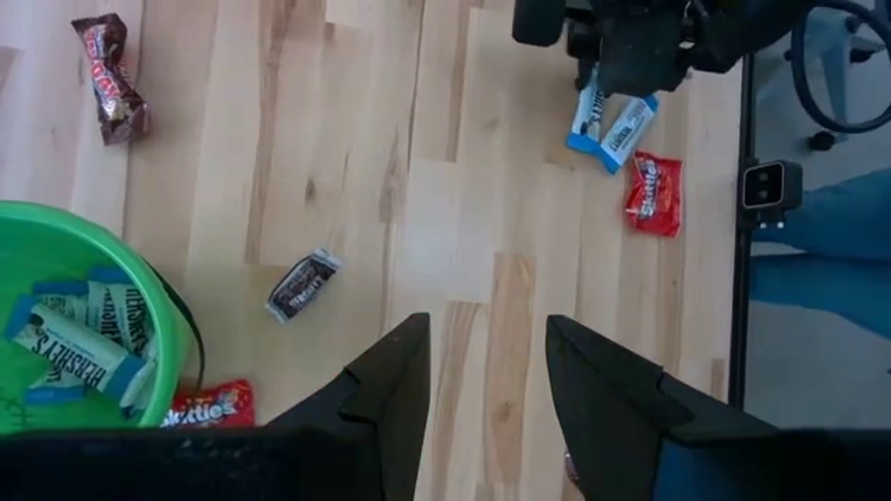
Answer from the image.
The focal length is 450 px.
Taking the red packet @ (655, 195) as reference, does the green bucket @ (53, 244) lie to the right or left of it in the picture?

left

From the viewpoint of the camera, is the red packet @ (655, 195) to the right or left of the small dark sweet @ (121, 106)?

right

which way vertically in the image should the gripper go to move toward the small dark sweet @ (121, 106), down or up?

up

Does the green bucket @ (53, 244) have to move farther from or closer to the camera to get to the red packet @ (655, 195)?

farther

